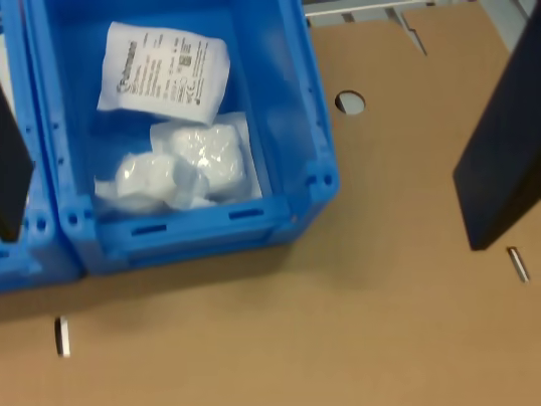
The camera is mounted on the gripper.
Let me know the depth of the white packet seen at 169,72. (Unit: centimeters) A rough figure will do.
=> 42
Let's figure out how wide the white packet seen at 169,72 is. (Unit: centimeters) A rough figure will do.
=> 9
